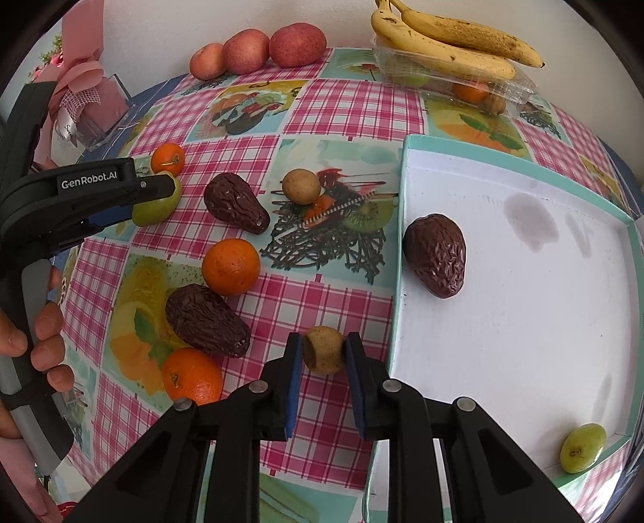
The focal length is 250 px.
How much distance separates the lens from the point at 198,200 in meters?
0.184

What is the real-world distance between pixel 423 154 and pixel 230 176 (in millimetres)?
134

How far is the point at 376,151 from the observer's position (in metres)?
0.171

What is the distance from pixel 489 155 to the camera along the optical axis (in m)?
0.129

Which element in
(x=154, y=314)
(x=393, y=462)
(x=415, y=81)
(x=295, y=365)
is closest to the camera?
(x=393, y=462)

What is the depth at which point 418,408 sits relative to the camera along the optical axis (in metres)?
0.064

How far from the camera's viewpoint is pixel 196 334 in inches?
4.81

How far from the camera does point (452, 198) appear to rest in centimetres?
14.7

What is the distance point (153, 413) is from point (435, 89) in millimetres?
396

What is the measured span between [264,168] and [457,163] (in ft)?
0.486

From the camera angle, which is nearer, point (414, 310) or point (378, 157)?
point (414, 310)

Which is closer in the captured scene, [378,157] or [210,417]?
[210,417]

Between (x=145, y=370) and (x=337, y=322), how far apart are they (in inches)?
5.95

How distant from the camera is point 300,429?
0.123 metres

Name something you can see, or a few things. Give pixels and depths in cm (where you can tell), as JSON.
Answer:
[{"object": "small green fruit", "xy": [582, 447]}, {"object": "small brown round fruit", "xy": [324, 356], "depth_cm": 11.5}, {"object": "white tray", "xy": [503, 322], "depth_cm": 12.0}, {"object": "dark wrinkled avocado", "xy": [437, 256], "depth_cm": 11.3}, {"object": "mango", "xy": [155, 211], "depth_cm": 16.3}]

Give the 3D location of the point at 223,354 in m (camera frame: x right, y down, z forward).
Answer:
(-0.056, 0.044, 0.128)

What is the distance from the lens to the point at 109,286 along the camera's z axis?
0.172m

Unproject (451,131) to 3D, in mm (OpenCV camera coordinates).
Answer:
(115, -128, 168)
